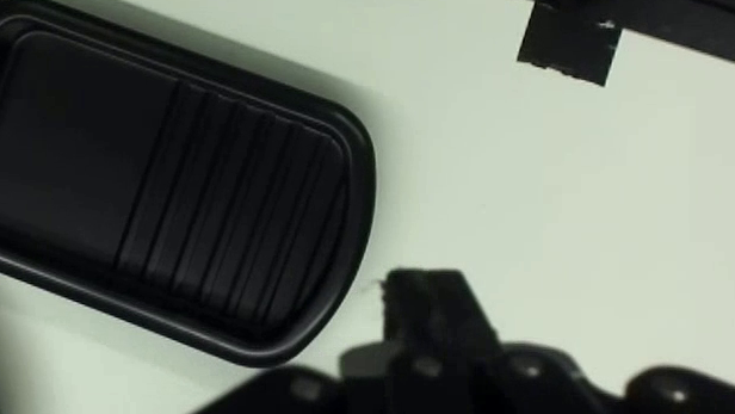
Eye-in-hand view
point column 39, row 20 range from camera: 0.475 m
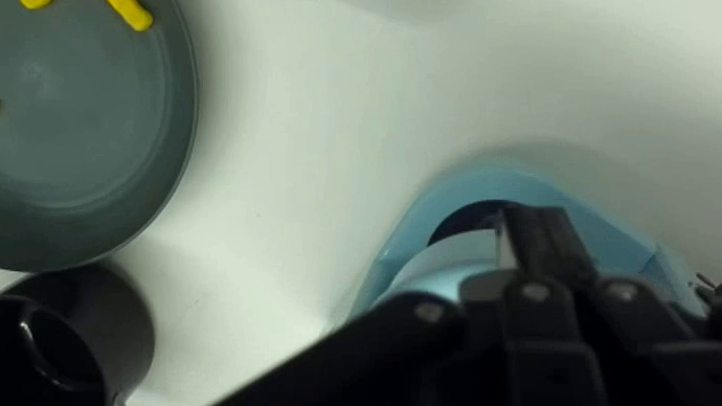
point column 239, row 83 range from camera: 0.494 m
